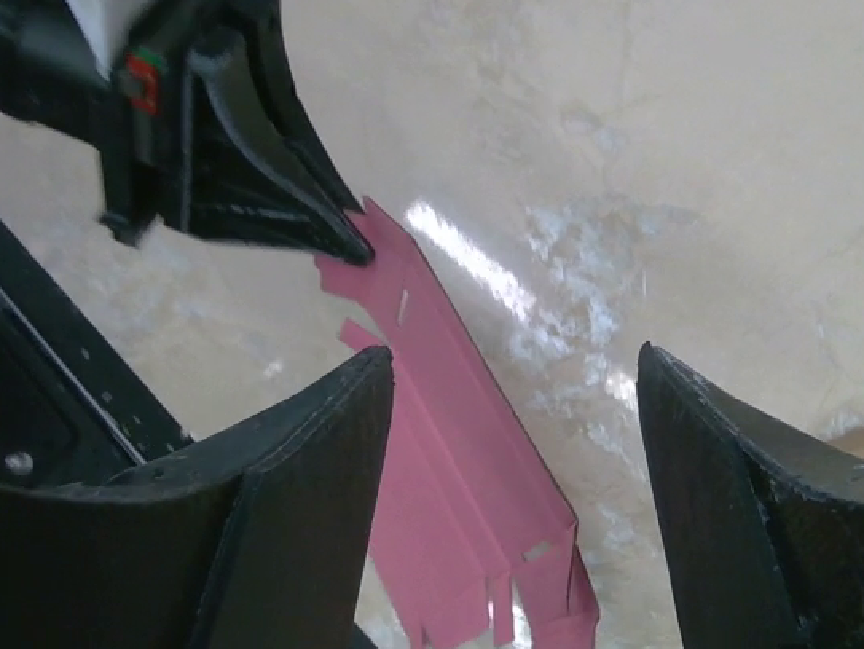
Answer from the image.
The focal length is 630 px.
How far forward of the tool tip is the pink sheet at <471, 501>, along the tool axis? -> Along the gripper's pointing direction, the pink sheet at <471, 501> lies ahead of the fingertips by 27 millimetres.
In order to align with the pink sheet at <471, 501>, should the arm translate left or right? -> The side of the gripper that the pink sheet at <471, 501> is on is the left.
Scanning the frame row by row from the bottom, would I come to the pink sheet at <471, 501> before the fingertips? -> Yes.
